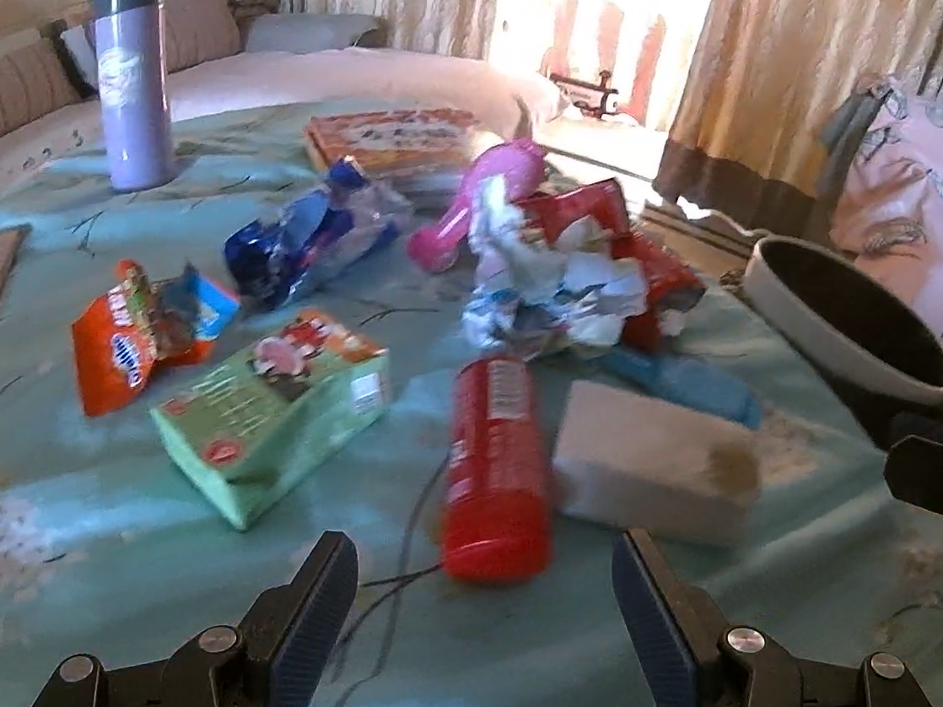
If you faced the camera, which of your ears, left or right, would be nearer to the purple flask?
Answer: right
Would shifting the picture book to the left, in the camera's view, reduce its clearance from the orange wrapper located at [138, 342]?
Answer: yes
Wedging a spacer between the picture book and the orange wrapper located at [138, 342], should it be placed just left or right of the picture book in the image?
Answer: left
If this photo were mirrored by mistake, on which side of the purple flask would the white block located at [653, 477] appear, right or left?
Answer: left
Ignoring the half of the frame that the green carton located at [273, 413] is in, which half remains to look at, right or left?
Answer: right
